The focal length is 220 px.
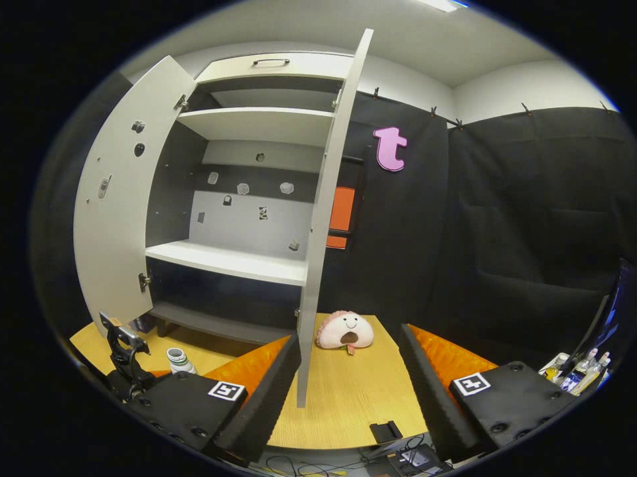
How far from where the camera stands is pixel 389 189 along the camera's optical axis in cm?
97.6

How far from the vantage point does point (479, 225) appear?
2.705 feet

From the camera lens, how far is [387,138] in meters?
0.947

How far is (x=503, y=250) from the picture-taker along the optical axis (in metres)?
0.682

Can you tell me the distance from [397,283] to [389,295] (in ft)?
0.256

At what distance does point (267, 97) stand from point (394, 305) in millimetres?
1238

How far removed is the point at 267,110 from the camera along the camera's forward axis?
1.515 feet

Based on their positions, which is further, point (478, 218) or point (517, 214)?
point (478, 218)

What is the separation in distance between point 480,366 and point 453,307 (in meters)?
1.065

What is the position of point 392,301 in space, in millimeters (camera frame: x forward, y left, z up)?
(1028, -385, -377)

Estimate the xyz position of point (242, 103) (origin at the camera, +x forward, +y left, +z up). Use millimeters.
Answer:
(639, 319, 599)

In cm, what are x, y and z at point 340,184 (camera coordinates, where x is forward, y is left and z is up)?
(95.7, -9.6, 28.6)

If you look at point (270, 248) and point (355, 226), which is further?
point (355, 226)

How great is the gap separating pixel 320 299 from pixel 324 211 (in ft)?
2.868

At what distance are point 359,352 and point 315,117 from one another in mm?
886

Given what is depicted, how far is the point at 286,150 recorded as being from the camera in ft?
2.386

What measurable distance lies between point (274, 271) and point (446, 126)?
1315 millimetres

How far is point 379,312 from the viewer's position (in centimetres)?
103.2

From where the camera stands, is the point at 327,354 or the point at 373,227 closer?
the point at 327,354

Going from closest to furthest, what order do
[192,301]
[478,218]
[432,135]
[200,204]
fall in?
[192,301], [200,204], [478,218], [432,135]

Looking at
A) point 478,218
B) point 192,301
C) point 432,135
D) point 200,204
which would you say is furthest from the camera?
point 432,135

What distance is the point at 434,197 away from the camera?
0.987 m

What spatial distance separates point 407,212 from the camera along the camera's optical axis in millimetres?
988
